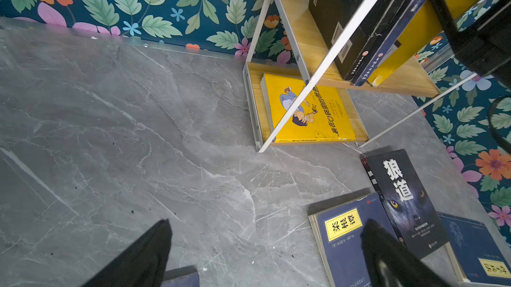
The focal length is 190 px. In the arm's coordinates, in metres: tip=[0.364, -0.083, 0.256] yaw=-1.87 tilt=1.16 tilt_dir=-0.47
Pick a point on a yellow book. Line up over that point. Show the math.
Yellow book: at (318, 123)
Where the gripper would land: (203, 265)
Gap right in the image ≈ 0.191 m
Gap up in the image ≈ 0.238 m
Image right, in the arm's axes = (cos(yaw), sin(yaw)) = (cos(-1.87), sin(-1.87)) = (-0.295, -0.956)
Image up, in the arm's axes = (-sin(yaw), cos(yaw)) = (0.956, -0.295)
Move = gap right × image right + gap up × image up = 0.191 × (-0.295, -0.956) + 0.238 × (0.956, -0.295) = (0.171, -0.253) m
Target = tip + move = (0.364, -0.083) + (0.171, -0.253) = (0.535, -0.336) m
Length of the move = √(0.171² + (-0.253)²) = 0.305 m
Lined up already (within 0.02 m)? 0.305 ≥ 0.02, so no
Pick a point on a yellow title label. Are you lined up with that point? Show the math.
Yellow title label: at (341, 224)
Where the gripper would land: (203, 265)
Gap right in the image ≈ 0.237 m
Gap up in the image ≈ 0.059 m
Image right, in the arm's axes = (cos(yaw), sin(yaw)) = (cos(-1.87), sin(-1.87)) = (-0.295, -0.956)
Image up, in the arm's axes = (-sin(yaw), cos(yaw)) = (0.956, -0.295)
Move = gap right × image right + gap up × image up = 0.237 × (-0.295, -0.956) + 0.059 × (0.956, -0.295) = (-0.014, -0.244) m
Target = tip + move = (0.364, -0.083) + (-0.014, -0.244) = (0.350, -0.327) m
Length of the move = √((-0.014)² + (-0.244)²) = 0.244 m
Lined up (within 0.02 m)? 0.244 ≥ 0.02, so no
